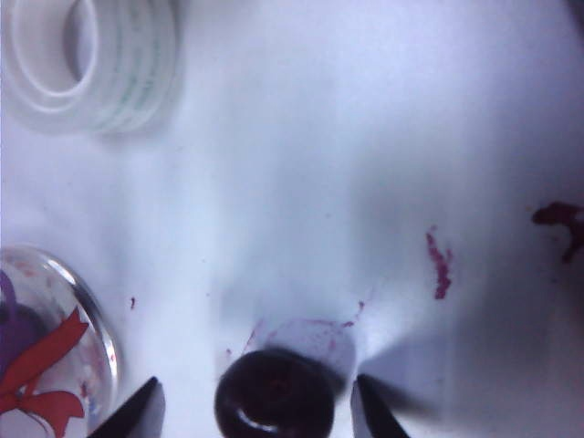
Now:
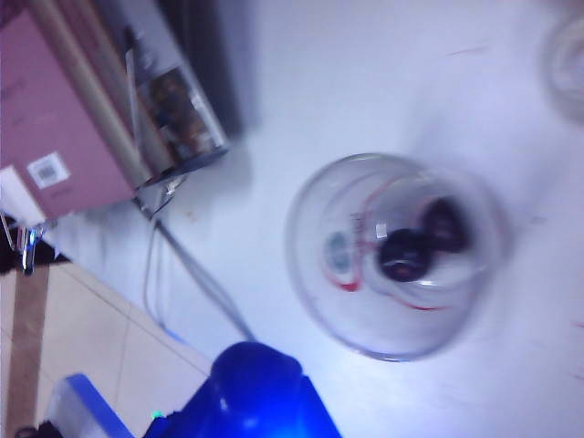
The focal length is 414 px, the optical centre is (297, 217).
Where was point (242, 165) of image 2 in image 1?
out of view
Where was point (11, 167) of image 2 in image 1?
out of view
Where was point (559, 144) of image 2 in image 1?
[112, 185]
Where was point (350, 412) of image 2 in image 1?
out of view
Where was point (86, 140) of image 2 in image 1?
out of view
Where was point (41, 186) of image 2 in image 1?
out of view
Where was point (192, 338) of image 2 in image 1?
out of view
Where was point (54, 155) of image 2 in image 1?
out of view
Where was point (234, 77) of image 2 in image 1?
out of view
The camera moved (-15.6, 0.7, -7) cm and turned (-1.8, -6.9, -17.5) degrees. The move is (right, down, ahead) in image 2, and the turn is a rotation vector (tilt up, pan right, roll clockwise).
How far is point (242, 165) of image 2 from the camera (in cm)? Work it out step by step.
Same point in image 1: out of view, so can't triangulate
Estimated depth: about 30.6 cm
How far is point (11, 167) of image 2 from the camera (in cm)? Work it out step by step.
Same point in image 1: out of view, so can't triangulate
Estimated depth: about 30.8 cm
